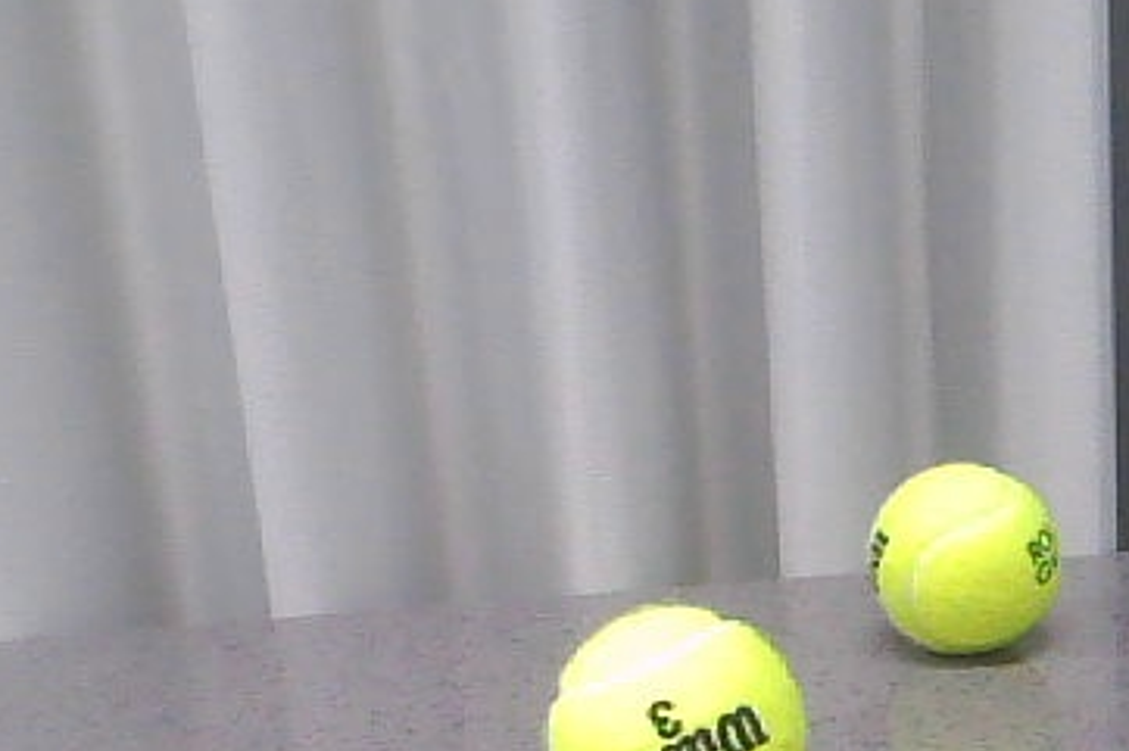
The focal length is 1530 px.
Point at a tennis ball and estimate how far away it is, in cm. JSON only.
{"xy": [962, 540], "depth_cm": 51.6}
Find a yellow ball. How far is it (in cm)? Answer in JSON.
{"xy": [672, 693], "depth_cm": 37.5}
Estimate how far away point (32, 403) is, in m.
0.661
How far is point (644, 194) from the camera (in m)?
0.642
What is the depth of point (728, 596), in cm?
64.8
